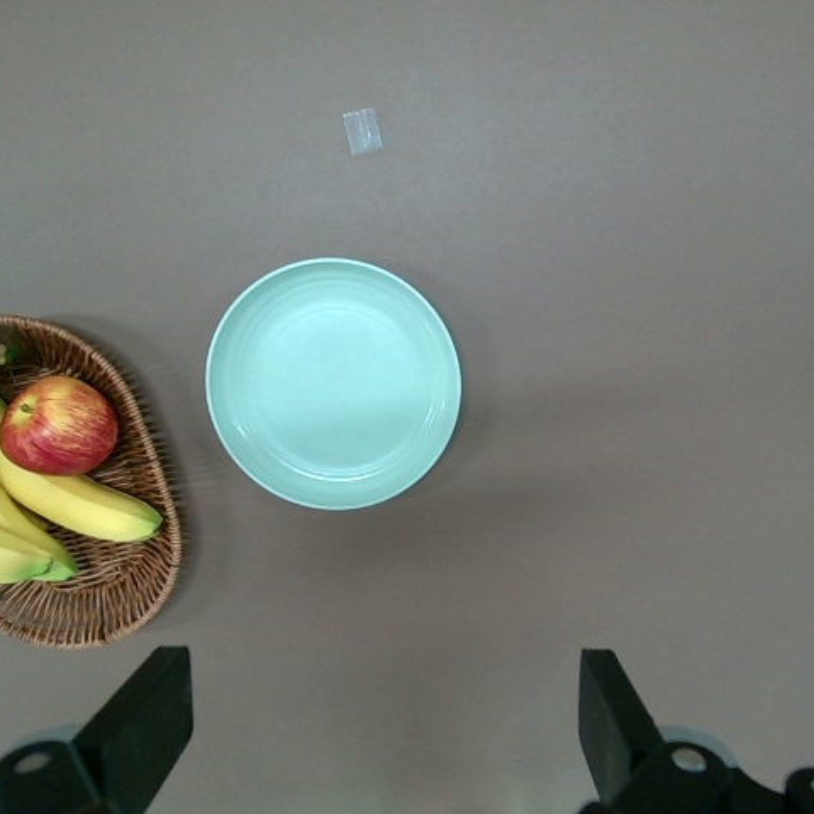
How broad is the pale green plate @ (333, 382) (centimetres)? ~19.9 cm
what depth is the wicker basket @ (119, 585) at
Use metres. ~0.551 m
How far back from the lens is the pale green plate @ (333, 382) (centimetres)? ~53.0 cm
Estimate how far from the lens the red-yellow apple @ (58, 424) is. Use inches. ~18.2 in
